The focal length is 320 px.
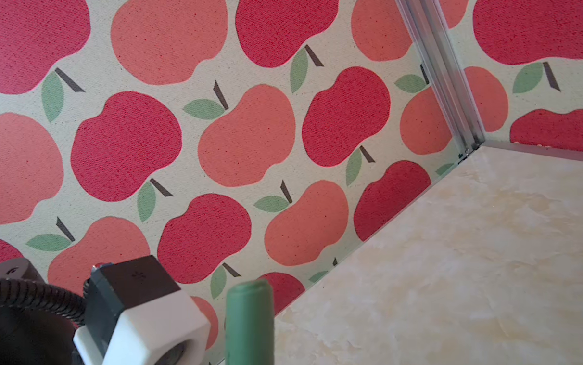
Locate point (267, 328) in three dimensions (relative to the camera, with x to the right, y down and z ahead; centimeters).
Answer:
(-0.7, 3.8, 8.7)

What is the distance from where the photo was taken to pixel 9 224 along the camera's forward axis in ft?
1.53

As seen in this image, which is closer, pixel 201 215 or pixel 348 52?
pixel 201 215

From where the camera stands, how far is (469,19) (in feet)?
1.90

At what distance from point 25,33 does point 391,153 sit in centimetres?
64.3

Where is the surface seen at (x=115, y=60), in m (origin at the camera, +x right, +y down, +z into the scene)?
(-0.271, -0.173, 0.476)

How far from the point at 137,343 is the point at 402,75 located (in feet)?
2.15

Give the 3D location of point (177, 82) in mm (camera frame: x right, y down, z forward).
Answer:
(-187, -150, 514)

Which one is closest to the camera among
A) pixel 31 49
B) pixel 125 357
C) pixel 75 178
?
pixel 125 357

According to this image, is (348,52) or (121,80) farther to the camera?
(348,52)

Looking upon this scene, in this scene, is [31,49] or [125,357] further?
[31,49]

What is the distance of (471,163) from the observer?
2.085 ft

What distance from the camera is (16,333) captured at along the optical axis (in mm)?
144

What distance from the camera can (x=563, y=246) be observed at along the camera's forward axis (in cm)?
42.5

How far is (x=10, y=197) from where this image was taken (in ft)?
1.51

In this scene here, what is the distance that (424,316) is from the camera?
44.4 centimetres

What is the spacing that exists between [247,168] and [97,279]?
468mm

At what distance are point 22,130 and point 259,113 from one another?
0.38m

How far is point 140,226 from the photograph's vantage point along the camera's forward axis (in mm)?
538

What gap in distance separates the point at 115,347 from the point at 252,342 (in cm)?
6.3

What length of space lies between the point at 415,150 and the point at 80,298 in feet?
2.20

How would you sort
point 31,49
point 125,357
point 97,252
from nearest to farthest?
1. point 125,357
2. point 31,49
3. point 97,252

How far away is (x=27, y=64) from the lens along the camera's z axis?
1.431ft
